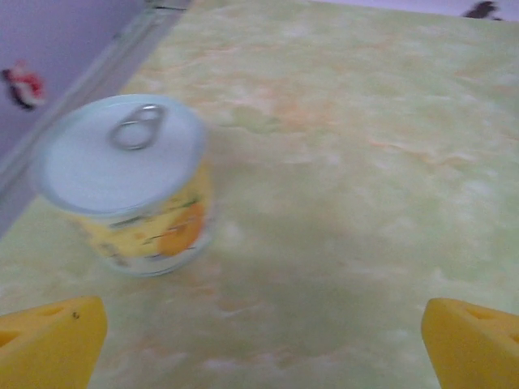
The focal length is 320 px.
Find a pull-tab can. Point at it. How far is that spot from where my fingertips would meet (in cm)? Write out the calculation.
Where the fingertips would meet: pixel (263, 293), depth ≈ 9.5 cm
Pull-tab can: pixel (126, 182), depth ≈ 13.4 cm
Ahead = object depth − fingertip depth = 13.4 − 9.5 = 3.9 cm
Right of the fingertips ≈ -5.8 cm
Down from the fingertips ≈ -3.5 cm
Straight-line distance = √(ahead² + right² + down²) = √(3.9² + (-5.8)² + (-3.5)²) = 7.8 cm
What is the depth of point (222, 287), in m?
0.169
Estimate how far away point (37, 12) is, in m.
0.284
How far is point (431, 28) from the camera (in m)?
0.325
